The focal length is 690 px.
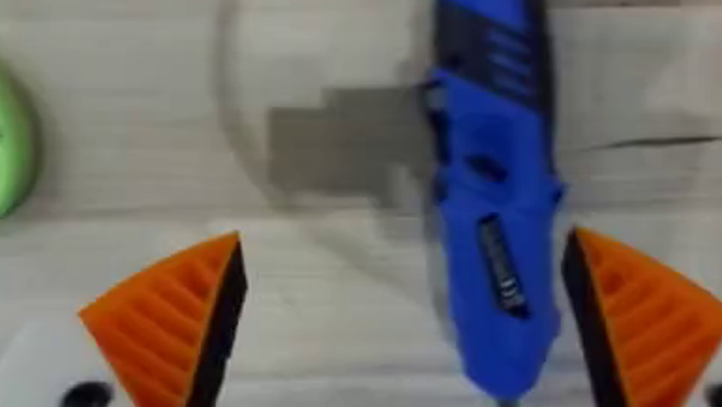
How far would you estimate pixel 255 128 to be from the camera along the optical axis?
30.8cm

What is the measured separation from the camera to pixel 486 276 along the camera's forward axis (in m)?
0.281

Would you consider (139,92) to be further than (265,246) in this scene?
No

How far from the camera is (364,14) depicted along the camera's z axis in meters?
0.289

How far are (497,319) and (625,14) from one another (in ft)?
0.456

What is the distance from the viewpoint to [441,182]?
0.281m

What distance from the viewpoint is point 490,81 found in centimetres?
26.0

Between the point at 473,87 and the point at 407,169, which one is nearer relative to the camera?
the point at 473,87

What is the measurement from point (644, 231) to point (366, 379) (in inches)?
6.13

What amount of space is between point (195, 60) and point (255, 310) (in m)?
0.122

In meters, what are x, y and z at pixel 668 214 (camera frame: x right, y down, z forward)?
(0.144, 0.005, 0.315)

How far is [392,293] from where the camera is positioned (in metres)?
0.334

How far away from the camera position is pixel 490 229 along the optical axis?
275 mm

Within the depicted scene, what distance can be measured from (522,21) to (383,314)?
0.156 m

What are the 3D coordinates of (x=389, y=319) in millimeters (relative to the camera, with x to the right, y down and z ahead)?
(14, 58, 339)

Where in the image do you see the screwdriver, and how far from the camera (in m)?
(492,179), 0.270 m

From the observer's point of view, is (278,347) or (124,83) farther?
(278,347)

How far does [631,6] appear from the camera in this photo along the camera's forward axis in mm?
284
